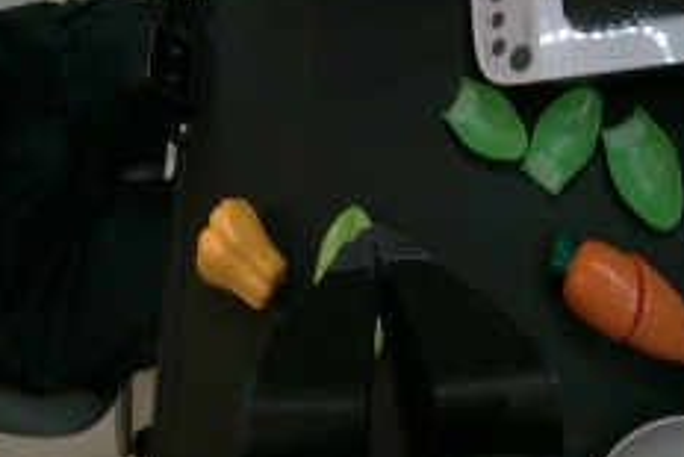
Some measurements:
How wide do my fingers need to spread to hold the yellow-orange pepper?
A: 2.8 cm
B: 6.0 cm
B
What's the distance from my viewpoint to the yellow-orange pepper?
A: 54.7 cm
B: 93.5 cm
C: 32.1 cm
C
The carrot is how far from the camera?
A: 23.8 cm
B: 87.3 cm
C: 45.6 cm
A
